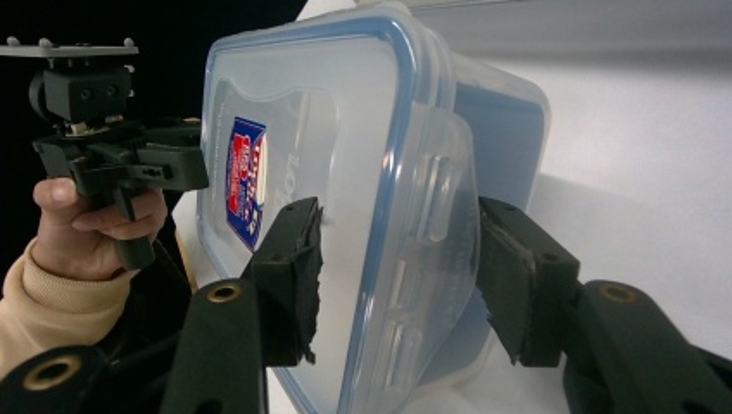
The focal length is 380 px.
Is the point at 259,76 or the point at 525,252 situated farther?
the point at 259,76

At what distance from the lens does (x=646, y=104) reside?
147mm

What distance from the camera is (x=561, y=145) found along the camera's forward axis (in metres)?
0.165

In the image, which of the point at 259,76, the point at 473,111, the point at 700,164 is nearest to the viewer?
the point at 473,111

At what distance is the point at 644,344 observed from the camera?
5.5 centimetres

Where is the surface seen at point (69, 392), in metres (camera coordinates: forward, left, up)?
(0.050, 0.040, -0.025)

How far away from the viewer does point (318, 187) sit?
13.7 centimetres

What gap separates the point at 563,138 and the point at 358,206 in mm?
112

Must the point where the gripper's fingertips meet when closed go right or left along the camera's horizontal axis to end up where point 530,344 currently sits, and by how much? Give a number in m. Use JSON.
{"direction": "right", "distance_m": 0.024}

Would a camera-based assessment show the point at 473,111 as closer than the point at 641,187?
Yes

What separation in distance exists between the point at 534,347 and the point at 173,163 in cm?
19.9

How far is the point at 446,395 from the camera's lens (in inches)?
6.09

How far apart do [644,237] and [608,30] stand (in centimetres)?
10.2

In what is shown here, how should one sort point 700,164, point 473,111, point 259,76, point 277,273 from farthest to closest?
point 259,76, point 700,164, point 473,111, point 277,273

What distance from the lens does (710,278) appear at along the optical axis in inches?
4.49

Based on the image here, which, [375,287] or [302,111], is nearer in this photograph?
[375,287]

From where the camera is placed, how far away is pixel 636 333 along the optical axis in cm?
5.7

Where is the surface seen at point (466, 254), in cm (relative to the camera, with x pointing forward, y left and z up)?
(9.9, -2.7, -1.3)

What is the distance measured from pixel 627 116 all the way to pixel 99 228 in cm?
31.3

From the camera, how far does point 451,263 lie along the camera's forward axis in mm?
97

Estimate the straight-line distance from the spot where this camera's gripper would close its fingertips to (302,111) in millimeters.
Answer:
69

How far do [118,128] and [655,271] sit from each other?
30.2 centimetres

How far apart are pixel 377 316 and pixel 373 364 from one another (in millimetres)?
14

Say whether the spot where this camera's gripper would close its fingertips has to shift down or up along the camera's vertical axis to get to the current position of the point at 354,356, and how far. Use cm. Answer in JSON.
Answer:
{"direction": "down", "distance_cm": 3.1}

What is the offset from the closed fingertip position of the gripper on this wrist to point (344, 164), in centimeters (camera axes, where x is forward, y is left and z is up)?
(0.3, 1.5, 1.9)

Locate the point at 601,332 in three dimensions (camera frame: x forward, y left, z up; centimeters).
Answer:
(5.9, -3.7, -2.0)

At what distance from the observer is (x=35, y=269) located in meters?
0.281
